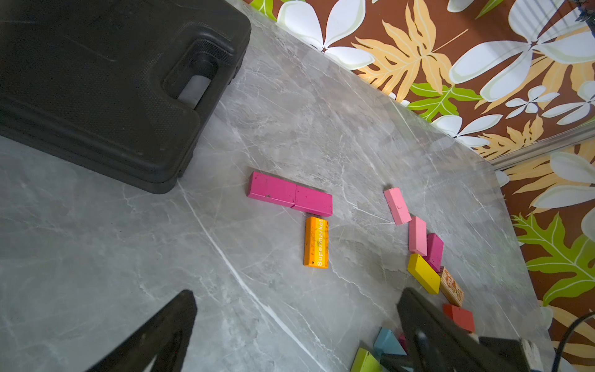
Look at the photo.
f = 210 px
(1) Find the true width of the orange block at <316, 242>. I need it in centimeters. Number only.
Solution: 3.2
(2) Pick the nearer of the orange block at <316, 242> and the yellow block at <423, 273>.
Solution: orange block
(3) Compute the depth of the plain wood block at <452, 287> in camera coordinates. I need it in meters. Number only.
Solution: 0.366
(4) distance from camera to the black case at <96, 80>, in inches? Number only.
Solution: 6.3
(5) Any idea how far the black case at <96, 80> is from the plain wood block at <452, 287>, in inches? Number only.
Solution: 21.1
